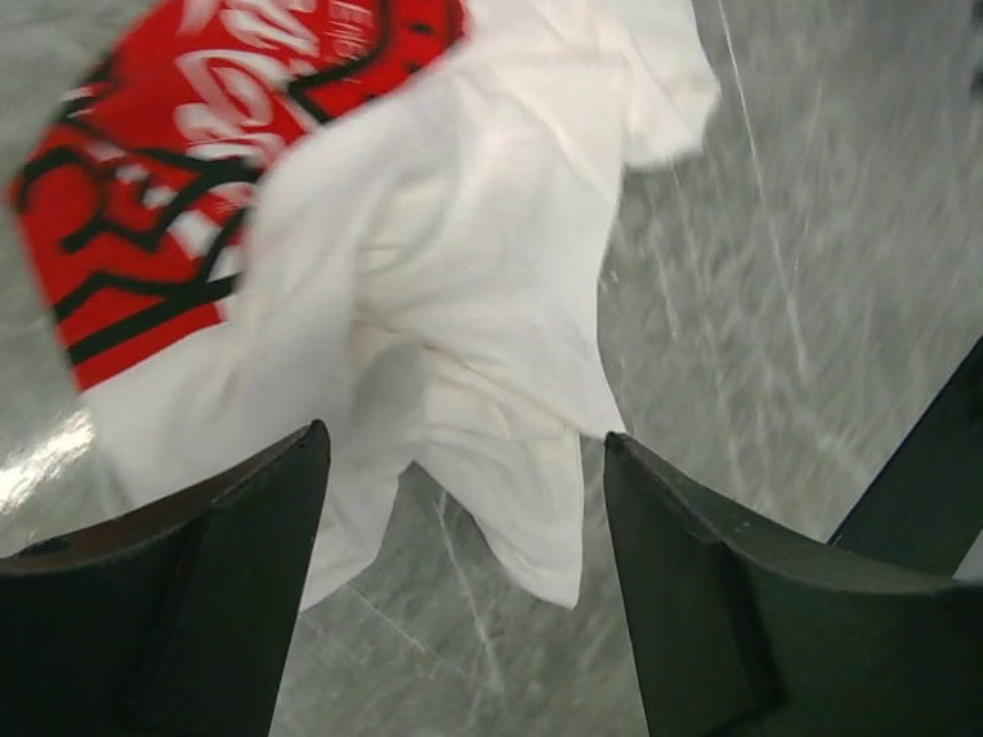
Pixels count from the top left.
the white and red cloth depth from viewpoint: 288 mm
